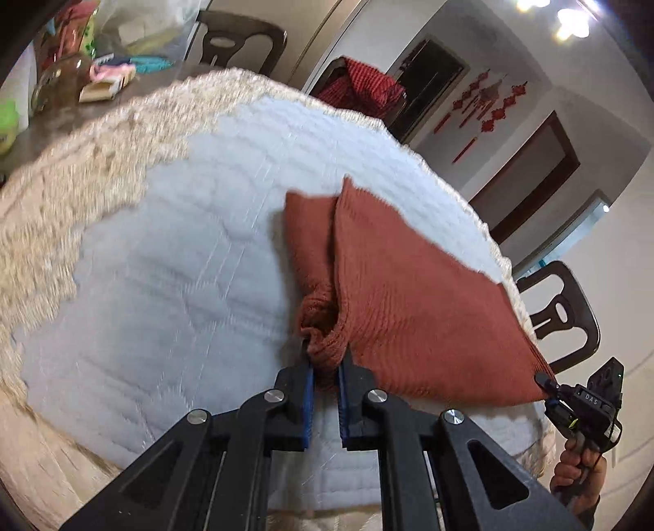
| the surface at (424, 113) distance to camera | 2.792 metres |
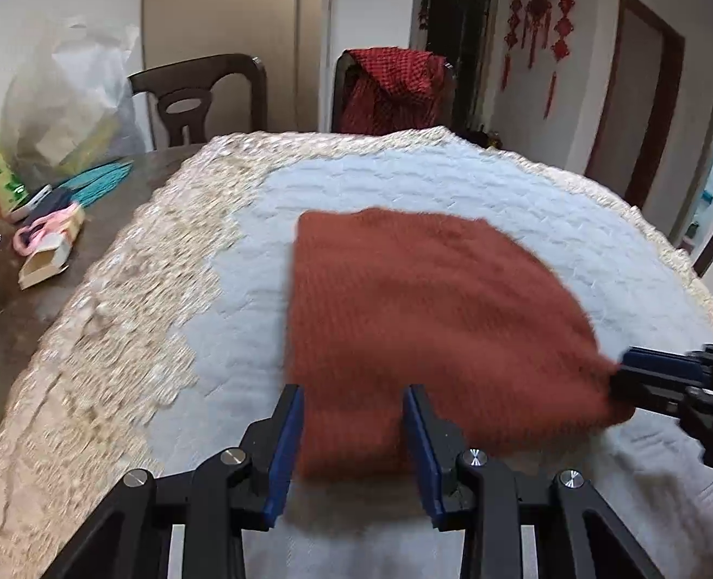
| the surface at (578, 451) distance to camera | 0.142 metres |
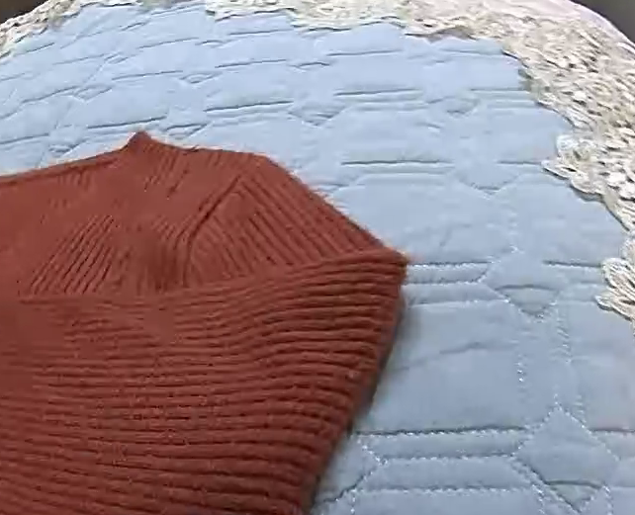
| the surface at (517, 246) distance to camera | 0.194 metres |
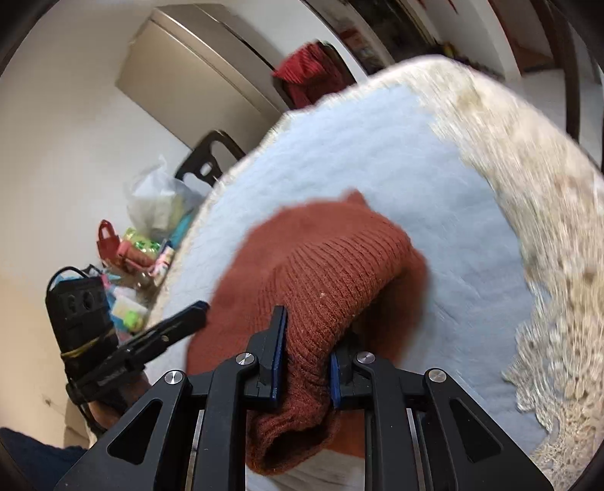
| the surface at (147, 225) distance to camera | 0.927 metres |
